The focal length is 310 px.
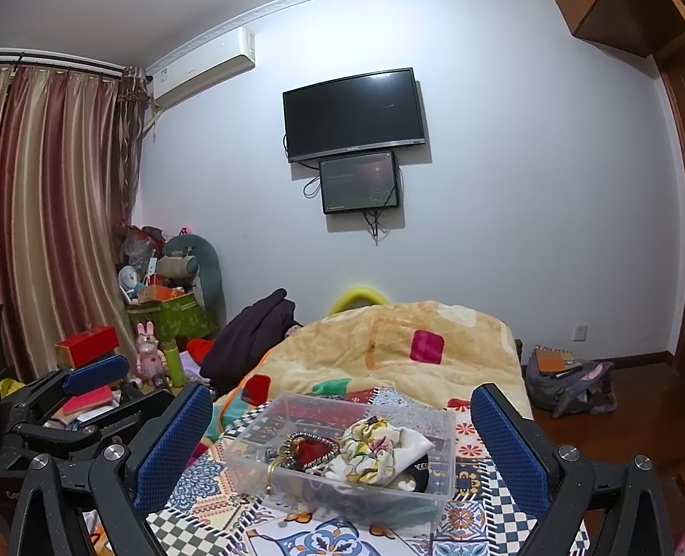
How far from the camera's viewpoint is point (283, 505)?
29.0 centimetres

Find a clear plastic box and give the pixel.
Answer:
(441, 414)

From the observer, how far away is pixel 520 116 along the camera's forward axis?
1.24 meters

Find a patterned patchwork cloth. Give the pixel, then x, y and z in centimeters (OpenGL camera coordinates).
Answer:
(328, 554), at (-1.3, -27.8, -22.0)

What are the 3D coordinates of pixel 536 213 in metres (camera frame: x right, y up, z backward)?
(0.975, 0.342, -1.323)

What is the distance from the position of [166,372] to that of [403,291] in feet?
3.93

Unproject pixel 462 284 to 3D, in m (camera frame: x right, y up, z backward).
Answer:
(0.615, -0.025, -1.507)

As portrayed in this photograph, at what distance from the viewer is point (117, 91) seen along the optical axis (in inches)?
61.13

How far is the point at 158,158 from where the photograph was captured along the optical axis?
6.251ft

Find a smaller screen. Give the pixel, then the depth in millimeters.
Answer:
[359,182], 1478 millimeters

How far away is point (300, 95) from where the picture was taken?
1466mm

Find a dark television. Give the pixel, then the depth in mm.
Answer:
(353, 111), 1412 mm

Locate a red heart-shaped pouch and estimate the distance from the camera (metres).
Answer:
(311,451), 0.313 metres

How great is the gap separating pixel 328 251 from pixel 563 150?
1.41 m

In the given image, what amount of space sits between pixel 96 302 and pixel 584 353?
9.553 ft

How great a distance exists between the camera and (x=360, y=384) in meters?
0.63

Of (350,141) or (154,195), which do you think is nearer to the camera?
(350,141)

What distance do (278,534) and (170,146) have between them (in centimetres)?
235.9

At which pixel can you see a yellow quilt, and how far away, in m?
[399,340], 0.780 m

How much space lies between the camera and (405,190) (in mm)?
1497

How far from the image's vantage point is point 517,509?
0.24 metres

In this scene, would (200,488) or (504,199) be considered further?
(504,199)

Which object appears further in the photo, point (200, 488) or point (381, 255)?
point (381, 255)
